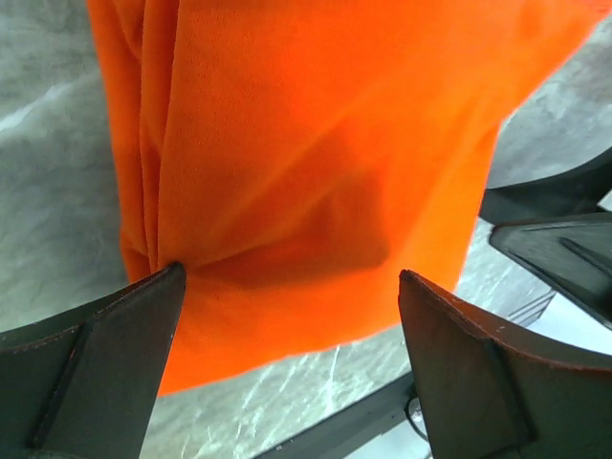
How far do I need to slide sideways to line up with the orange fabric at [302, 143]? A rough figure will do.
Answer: right: 5 mm
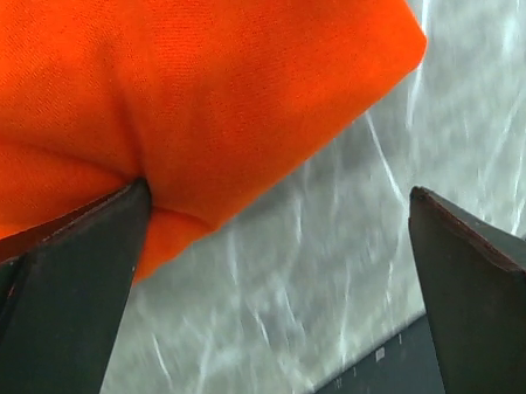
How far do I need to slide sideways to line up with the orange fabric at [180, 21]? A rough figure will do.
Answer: left: 26 mm
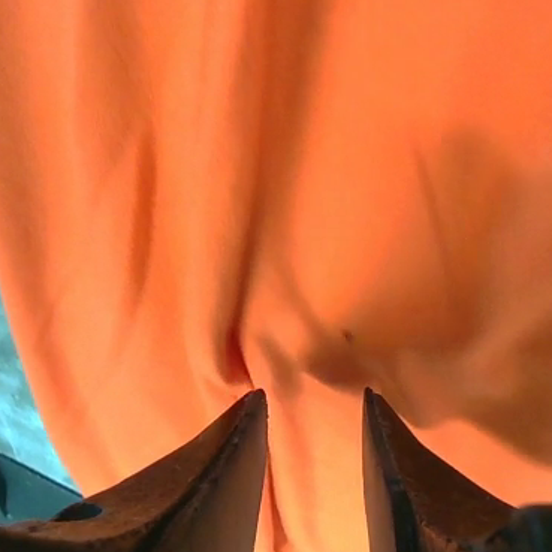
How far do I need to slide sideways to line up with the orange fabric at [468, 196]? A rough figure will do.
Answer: right: 31 mm
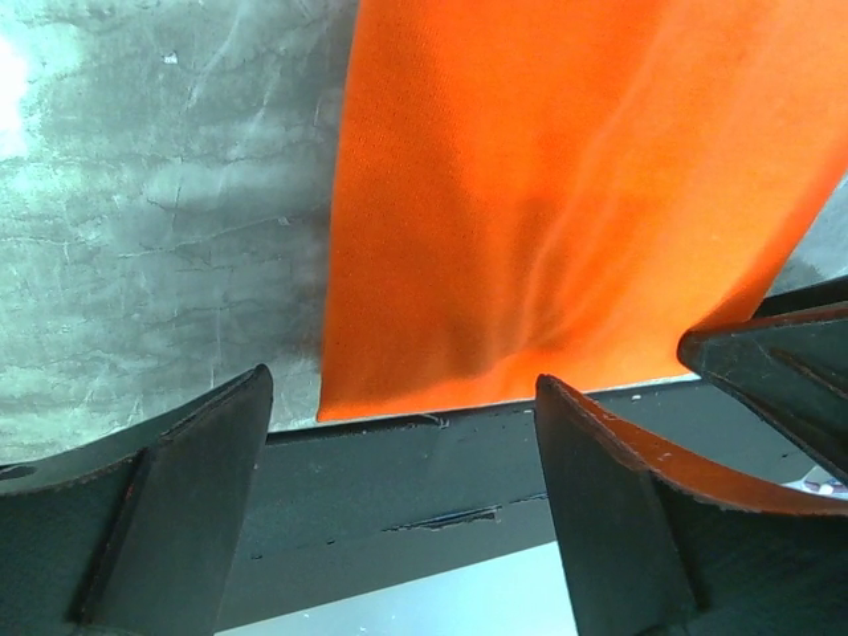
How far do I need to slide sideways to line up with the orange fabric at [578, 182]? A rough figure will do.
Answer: right: 49 mm
